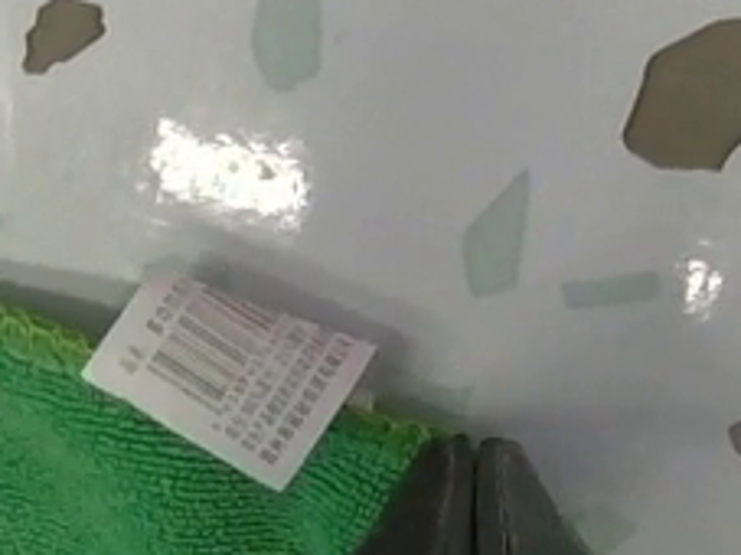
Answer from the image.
Compute the real length of the tag at (246,380). In centimetres, please. 2.5 centimetres
how far away is the tag at (246,380) from the camera in this shot
In centimetres, please. 13.8 centimetres
